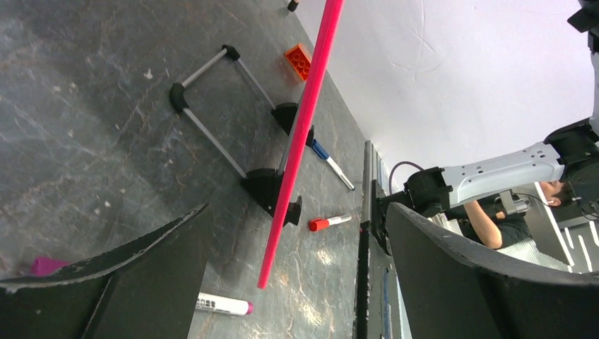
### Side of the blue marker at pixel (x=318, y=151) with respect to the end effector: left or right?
right

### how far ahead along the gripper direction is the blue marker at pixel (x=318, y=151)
~10.2 in

